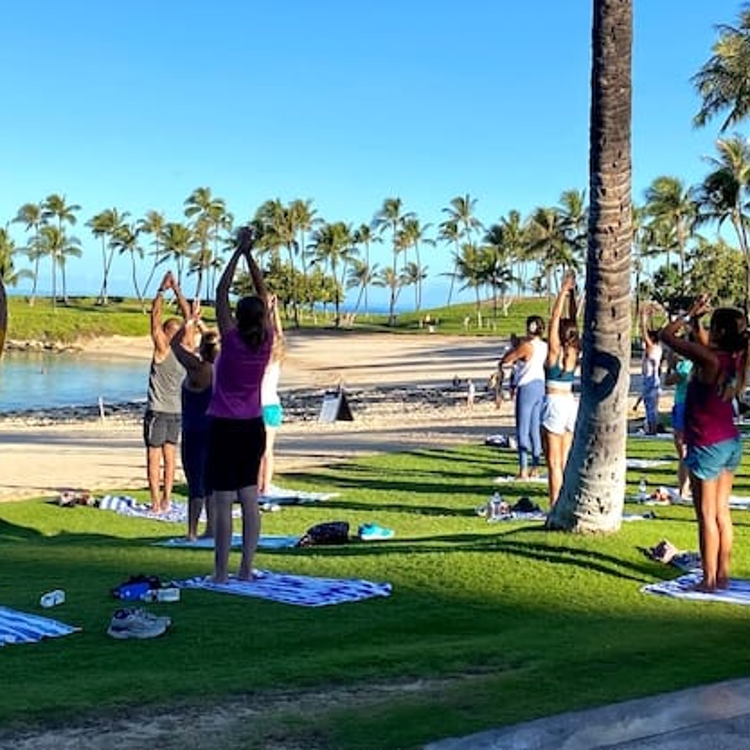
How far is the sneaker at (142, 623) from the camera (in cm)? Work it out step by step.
Edges: (108, 624), (171, 624)
Physical size across the view ~ 31.9 cm
Size in pixels = 171 - 108 = 63 px
Focal length ~ 1170 px
Distance = focal length * physical size / size in pixels = 1170 * 31.9 / 63 = 592.4 cm
